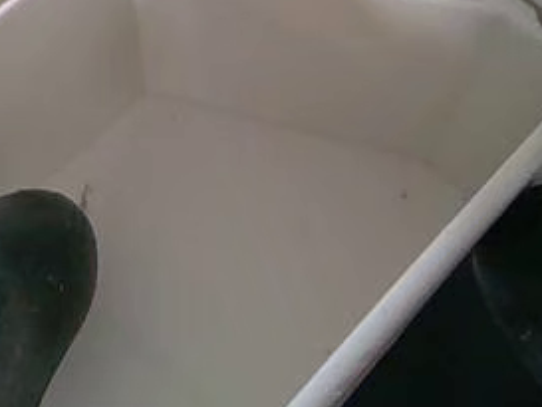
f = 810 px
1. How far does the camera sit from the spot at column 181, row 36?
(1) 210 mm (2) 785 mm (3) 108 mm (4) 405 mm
3
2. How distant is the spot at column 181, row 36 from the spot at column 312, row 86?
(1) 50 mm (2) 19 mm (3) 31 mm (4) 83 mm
2
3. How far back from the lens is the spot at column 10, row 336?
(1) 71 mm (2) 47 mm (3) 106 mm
1
